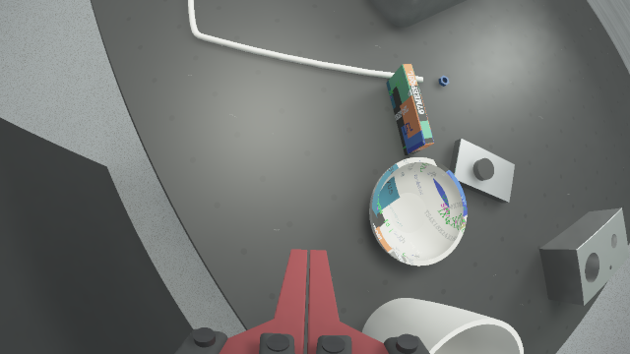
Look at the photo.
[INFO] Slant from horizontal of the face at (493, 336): 88°
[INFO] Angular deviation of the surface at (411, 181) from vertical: 58°
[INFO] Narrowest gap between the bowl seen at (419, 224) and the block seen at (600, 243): 133 millimeters
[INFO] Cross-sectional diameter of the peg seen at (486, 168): 21 millimeters
